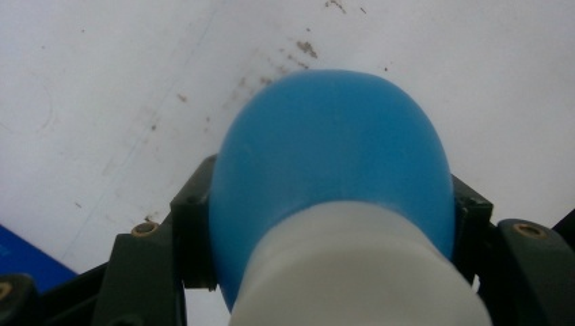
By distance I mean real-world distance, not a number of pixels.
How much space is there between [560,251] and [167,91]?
0.22m

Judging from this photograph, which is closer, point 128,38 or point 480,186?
point 128,38

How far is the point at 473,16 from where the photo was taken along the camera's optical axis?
0.632 feet

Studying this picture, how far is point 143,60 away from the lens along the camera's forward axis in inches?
8.06

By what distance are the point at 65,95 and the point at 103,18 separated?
0.06 meters

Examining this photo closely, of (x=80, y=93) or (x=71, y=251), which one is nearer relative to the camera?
(x=80, y=93)

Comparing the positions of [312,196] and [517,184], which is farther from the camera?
[517,184]

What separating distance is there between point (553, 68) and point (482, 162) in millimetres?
76

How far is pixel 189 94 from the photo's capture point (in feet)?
0.69

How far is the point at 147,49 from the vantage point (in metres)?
0.20

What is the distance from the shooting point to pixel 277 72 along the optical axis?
0.20 metres

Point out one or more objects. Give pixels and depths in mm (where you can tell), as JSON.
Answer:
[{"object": "white cap", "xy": [360, 279]}, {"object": "blue bottle", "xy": [332, 148], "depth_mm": 69}]

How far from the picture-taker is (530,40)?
0.641 ft

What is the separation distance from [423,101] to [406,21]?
0.06 metres

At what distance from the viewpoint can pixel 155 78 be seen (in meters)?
0.21

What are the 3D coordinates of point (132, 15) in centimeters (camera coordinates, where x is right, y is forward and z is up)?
(-10.5, 19.7, 10.0)

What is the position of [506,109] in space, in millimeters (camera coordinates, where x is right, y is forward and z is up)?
(156, 208, 38)

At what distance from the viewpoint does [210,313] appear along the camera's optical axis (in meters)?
0.26
